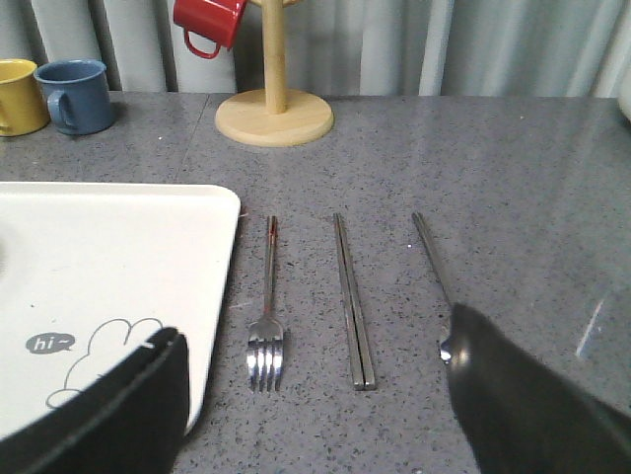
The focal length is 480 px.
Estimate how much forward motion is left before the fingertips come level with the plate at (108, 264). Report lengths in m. 0.261 m from the fingertips.
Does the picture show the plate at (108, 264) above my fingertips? Yes.
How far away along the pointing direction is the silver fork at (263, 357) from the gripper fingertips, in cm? The silver fork at (263, 357) is 17.5 cm ahead.
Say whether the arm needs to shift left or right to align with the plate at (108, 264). Left, judging by the image.
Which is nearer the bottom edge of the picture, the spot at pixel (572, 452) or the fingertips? The spot at pixel (572, 452) is closer to the bottom edge than the fingertips.
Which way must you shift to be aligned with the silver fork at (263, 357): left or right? The silver fork at (263, 357)? left.
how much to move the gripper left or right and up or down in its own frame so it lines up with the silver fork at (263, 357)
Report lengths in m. Move 0.037 m to the left and 0.125 m down.
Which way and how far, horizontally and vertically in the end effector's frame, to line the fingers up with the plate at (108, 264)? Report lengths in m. The alignment correction needed for the plate at (108, 264) in gripper coordinates is 0.170 m to the left and 0.097 m down.
